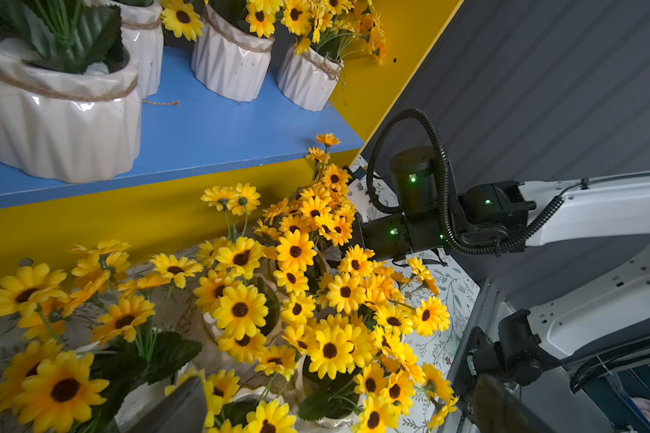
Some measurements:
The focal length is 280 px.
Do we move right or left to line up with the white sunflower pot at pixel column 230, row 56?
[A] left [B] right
A

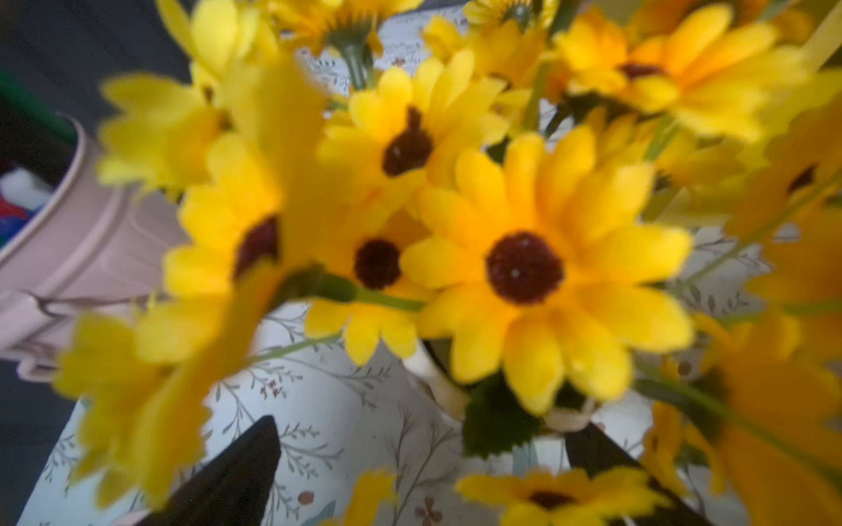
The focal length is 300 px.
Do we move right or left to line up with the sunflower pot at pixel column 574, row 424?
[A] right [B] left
A

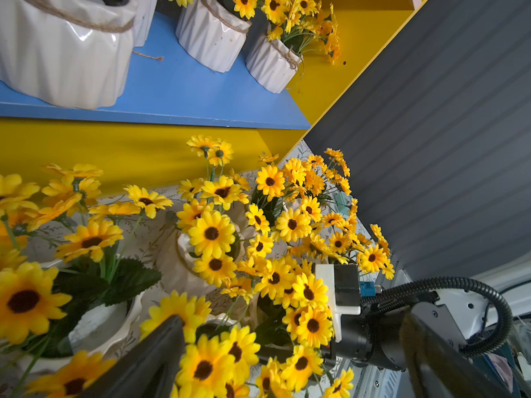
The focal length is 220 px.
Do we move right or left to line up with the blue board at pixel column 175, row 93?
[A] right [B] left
B

